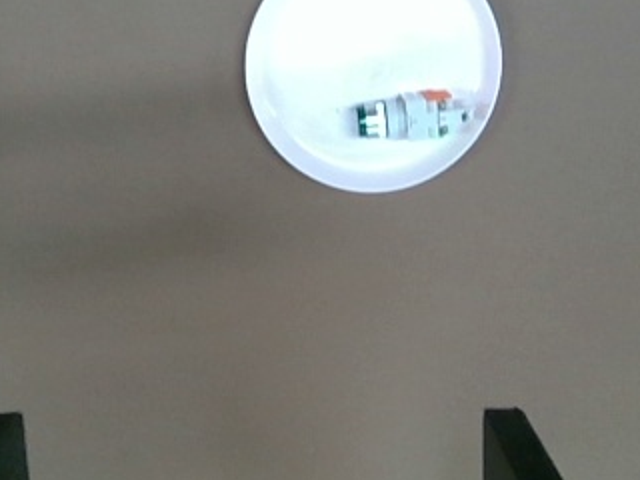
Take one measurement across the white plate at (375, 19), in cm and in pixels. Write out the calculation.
Physical span ≈ 18.4 cm
Edge pixels: (247, 64), (501, 64)
Span in the image = 501 - 247 = 254 px
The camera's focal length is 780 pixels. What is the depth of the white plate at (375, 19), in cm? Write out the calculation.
Distance from the camera = focal length × physical span / span in the image = 780 × 18.4 / 254 = 56.5 cm
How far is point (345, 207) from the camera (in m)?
0.596
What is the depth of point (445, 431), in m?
0.641
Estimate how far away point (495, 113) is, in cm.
58.1
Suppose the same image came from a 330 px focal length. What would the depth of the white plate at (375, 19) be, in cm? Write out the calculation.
Distance from the camera = focal length × physical span / span in the image = 330 × 18.4 / 254 = 23.9 cm
